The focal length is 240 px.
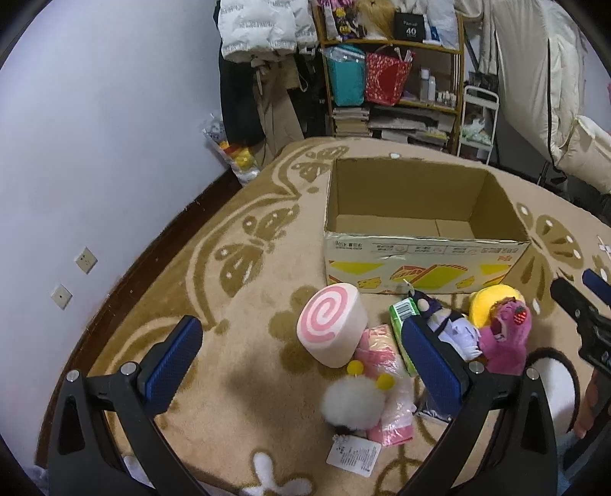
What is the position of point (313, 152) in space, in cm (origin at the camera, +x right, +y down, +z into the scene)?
(3.1, -26.1, 60.1)

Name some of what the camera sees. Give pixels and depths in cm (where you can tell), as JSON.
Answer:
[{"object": "pink swirl roll cushion", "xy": [330, 324], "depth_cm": 21.0}, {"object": "green carton", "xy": [401, 313]}, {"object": "purple bear", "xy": [506, 340]}, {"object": "wall", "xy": [96, 153]}, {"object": "open cardboard box", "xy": [424, 252], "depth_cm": 20.8}, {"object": "small purple-haired doll", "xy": [453, 330], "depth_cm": 18.0}]

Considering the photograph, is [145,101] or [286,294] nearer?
[286,294]

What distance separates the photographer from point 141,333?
0.29 meters

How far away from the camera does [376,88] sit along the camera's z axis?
86.3 centimetres

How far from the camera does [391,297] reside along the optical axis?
281 millimetres

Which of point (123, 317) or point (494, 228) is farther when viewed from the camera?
point (123, 317)

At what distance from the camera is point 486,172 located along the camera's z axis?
255mm

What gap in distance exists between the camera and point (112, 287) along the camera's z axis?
0.83 m

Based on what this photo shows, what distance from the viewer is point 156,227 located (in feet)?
3.33

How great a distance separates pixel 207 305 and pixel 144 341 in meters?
0.12

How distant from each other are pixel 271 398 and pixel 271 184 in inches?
16.80

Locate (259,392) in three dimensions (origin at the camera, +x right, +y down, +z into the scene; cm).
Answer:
(-4.7, 15.5, 21.9)

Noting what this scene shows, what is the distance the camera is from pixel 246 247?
38.6 cm

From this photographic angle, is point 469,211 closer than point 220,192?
Yes

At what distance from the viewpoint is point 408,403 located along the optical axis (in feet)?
0.58

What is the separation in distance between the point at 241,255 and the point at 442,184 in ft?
1.09

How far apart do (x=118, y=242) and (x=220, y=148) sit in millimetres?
689
